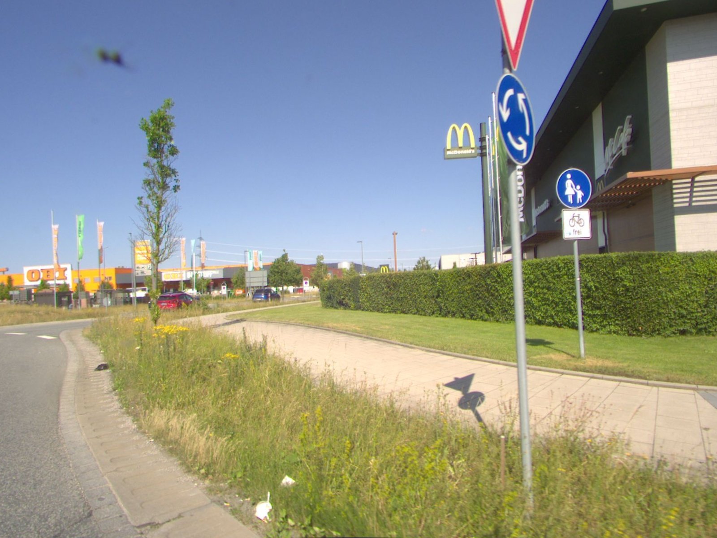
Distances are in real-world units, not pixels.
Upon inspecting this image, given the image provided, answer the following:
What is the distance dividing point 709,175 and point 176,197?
15.7 m

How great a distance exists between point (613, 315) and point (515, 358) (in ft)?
12.5

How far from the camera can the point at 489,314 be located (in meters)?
13.0

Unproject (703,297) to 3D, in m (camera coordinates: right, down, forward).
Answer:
(6.76, 0.54, 8.77)

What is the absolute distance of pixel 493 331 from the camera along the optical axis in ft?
36.2

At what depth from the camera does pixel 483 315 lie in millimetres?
13027

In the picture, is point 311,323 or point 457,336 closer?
point 457,336

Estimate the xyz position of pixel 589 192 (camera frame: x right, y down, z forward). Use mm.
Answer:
(3562, -1132, 6916)

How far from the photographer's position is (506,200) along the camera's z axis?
21906mm

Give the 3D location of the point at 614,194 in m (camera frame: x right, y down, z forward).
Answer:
(9.19, -2.56, 16.06)

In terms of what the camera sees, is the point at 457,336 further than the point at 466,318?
No

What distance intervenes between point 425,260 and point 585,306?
219ft

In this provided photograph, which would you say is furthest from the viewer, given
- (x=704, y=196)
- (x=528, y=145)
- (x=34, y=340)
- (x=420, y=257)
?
(x=420, y=257)

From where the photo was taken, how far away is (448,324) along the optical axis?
12.7m

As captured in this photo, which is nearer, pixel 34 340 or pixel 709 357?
pixel 709 357

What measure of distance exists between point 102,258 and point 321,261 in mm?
24487

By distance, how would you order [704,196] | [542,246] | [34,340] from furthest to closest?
1. [542,246]
2. [704,196]
3. [34,340]

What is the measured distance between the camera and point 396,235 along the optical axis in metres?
40.4

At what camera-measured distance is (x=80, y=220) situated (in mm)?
44375

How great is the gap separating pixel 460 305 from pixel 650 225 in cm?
772

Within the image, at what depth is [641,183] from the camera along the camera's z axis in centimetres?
1418

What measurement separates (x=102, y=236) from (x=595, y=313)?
49713mm

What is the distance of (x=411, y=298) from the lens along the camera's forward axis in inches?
648
